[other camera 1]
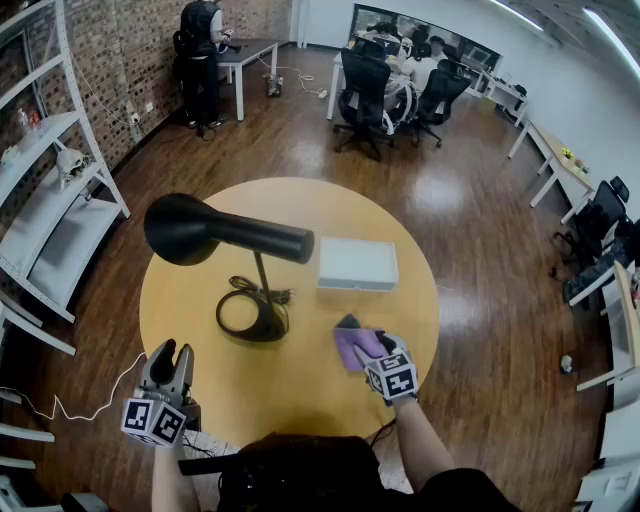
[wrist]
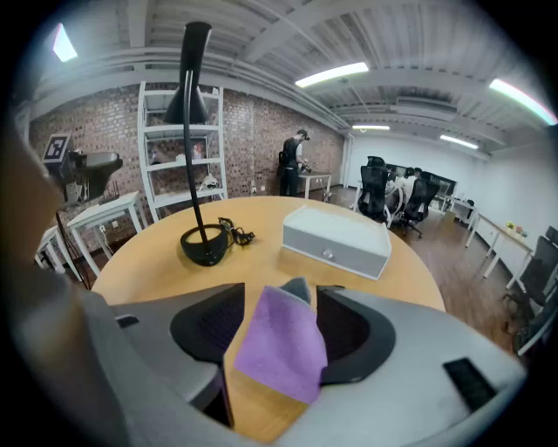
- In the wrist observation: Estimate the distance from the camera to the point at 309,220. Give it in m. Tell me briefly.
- Estimated at 0.32 m.
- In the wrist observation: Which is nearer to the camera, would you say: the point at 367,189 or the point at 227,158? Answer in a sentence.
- The point at 367,189 is nearer the lens.
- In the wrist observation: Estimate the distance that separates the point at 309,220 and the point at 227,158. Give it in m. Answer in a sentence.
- It comes to 2.38 m.
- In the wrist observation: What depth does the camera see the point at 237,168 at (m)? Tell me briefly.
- 2.36 m from the camera.
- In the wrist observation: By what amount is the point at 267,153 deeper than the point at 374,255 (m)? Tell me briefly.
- 2.46 m more distance.
